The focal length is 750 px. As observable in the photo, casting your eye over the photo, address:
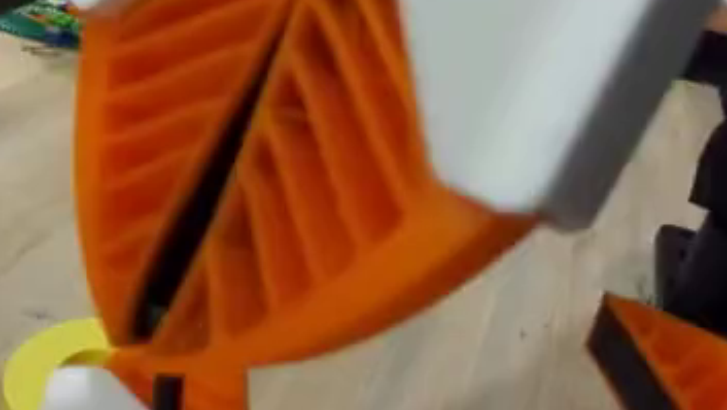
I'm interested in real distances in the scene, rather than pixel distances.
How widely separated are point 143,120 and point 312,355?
55 mm

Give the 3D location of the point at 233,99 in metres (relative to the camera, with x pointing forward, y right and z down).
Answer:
(0.129, -0.022, -0.018)

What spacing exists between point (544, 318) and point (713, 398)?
0.318 metres

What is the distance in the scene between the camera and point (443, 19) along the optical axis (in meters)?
0.105

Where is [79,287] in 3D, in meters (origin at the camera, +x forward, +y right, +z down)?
(0.432, -0.171, 0.049)

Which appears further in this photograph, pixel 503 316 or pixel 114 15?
pixel 503 316

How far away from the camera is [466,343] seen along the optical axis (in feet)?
1.487

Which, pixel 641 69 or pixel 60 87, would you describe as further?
pixel 60 87

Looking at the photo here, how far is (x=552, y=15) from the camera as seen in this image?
9.7 cm

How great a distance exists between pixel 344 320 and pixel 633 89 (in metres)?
0.049

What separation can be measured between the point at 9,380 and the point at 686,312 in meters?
0.385

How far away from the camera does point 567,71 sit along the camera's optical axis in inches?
3.77

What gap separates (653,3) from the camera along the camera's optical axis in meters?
0.095

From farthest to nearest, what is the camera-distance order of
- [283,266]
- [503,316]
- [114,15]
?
[503,316]
[114,15]
[283,266]

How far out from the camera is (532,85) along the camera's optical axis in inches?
3.84

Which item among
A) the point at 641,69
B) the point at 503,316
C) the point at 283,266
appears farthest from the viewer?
the point at 503,316

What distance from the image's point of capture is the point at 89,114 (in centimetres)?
13.9

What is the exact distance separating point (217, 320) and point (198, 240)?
21 millimetres

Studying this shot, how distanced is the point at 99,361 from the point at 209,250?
0.917 feet

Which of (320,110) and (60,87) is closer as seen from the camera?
(320,110)

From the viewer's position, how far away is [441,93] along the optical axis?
104 mm

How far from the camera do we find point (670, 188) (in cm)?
68.5

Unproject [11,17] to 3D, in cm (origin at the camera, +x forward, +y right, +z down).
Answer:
(81.2, -39.3, -21.1)
